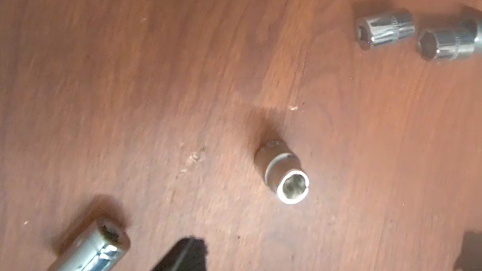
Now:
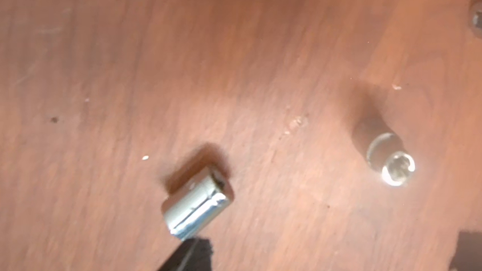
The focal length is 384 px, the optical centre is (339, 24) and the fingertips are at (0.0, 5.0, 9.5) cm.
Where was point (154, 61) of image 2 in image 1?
[25, 120]
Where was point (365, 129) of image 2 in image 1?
[266, 153]
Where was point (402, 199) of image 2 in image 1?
[316, 215]
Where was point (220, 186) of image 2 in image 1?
[112, 238]
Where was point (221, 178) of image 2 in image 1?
[114, 230]
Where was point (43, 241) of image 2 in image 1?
out of view
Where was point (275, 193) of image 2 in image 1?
[179, 233]
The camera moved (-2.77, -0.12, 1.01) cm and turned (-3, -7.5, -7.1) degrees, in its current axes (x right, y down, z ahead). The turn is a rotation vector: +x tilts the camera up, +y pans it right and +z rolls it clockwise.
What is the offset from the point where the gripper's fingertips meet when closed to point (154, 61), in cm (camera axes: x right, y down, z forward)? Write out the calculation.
In image 1: (25, 120)
Lens distortion: small
Corrected for the turn = (25, 120) rotated by (3, 7.5, 7.1) degrees = (96, 59)
Parallax in x = 96 - 154 = -58 px
Pixels from centre = 96 - 339 = -243 px
Depth = (focal length * move right - pixels from centre * move ahead) / parallax = (384 * (-2.77) - (-243) * 1.01) / (-58) = (-1063.68 - (-245.43)) / (-58) = -818.25 / (-58) = 14.1 cm
Right of the camera = (x - centre x) * depth / focal length = (154 - 339) * 14.1 / 384 = -6.8 cm
Down from the camera = (y - centre y) * depth / focal length = (61 - 24) * 14.1 / 384 = 1.4 cm
Offset = (right, down, depth) - fingertips = (-6.8, 1.4, 14.1) - (0.0, 5.0, 9.5) = (-6.8, -3.6, 4.6) cm
Would closing now pinch that exact spot? no
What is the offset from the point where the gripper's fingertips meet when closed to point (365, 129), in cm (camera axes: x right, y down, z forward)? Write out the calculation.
In image 1: (266, 153)
Lens distortion: small
Corrected for the turn = (266, 153) rotated by (3, 7.5, 7.1) degrees = (304, 122)
Parallax in x = 304 - 365 = -61 px
Pixels from centre = 304 - 339 = -35 px
Depth = (focal length * move right - pixels from centre * move ahead) / parallax = (384 * (-2.77) - (-35) * 1.01) / (-61) = (-1063.68 - (-35.35)) / (-61) = -1028.33 / (-61) = 16.9 cm
Right of the camera ≈ 1.2 cm
Down from the camera ≈ 4.4 cm
Offset = (right, down, depth) - fingertips = (1.2, 4.4, 16.9) - (0.0, 5.0, 9.5) = (1.2, -0.6, 7.4) cm
Would closing now pinch that exact spot? no
